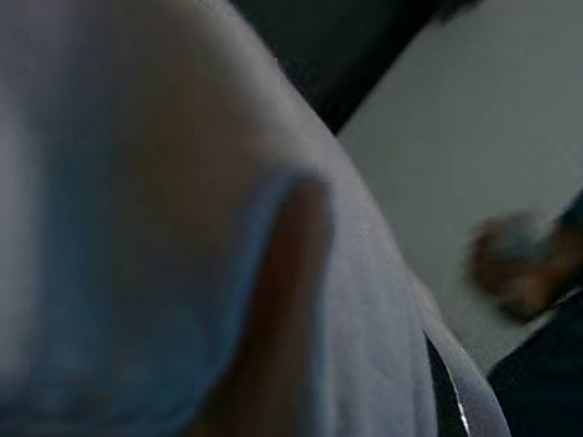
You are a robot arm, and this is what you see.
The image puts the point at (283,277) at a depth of 0.060 m.
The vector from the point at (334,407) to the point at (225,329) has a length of 0.015 m.
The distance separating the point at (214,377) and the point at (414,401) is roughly 0.023 m.
